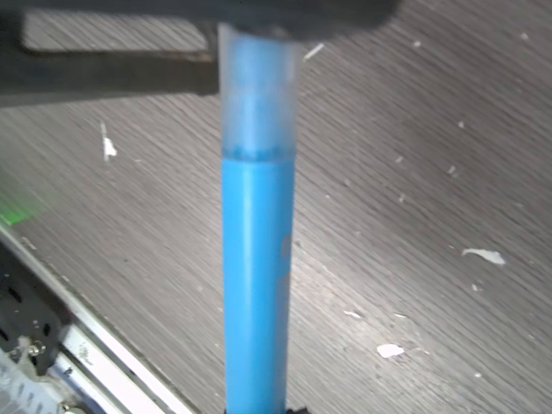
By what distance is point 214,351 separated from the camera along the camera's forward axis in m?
0.201

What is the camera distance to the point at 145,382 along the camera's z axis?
220 mm

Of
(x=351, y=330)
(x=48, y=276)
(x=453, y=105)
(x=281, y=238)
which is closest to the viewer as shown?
(x=281, y=238)

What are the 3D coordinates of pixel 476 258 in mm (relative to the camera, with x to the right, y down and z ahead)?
(87, 22, 153)

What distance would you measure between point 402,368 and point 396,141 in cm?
10.4

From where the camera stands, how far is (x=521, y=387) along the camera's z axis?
6.06 inches

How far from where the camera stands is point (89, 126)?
0.672 ft

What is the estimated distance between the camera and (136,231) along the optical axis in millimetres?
206

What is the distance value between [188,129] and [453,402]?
7.37 inches

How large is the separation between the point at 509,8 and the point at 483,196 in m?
0.066

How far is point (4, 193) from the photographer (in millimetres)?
235

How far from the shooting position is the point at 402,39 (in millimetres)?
151

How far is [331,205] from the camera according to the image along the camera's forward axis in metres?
0.168

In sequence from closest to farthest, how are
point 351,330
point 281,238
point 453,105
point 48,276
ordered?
point 281,238 < point 453,105 < point 351,330 < point 48,276

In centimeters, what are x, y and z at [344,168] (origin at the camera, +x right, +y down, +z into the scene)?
(3.1, -1.6, 16.4)

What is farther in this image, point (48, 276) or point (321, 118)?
point (48, 276)

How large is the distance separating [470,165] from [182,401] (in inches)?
8.26

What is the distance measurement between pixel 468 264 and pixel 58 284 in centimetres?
25.5

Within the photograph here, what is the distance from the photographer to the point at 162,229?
20.0 centimetres

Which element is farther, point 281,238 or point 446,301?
point 446,301

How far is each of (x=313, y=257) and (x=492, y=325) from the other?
3.34 inches

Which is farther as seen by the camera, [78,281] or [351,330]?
[78,281]

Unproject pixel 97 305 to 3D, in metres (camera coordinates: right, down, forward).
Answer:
(-0.125, 0.065, 0.225)
